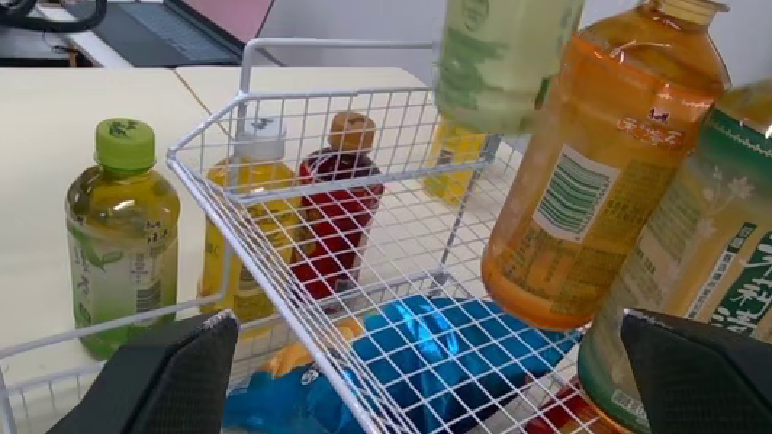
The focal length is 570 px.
Estimate the physical length of the green-capped bottle located at (122, 206) from the picture. (Unit: cm) Format: JSON

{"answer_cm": 11.0}

Does the green-capped bottle located at (122, 206) stretch wider than 3cm? Format: JSON

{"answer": true}

How far does the camera sit from the orange bottle located at (642, 77) in cm? Format: JSON

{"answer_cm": 19.3}

Let me know the depth of the red bottle located at (338, 215). (Unit: cm) Format: JSON

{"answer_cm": 38.1}

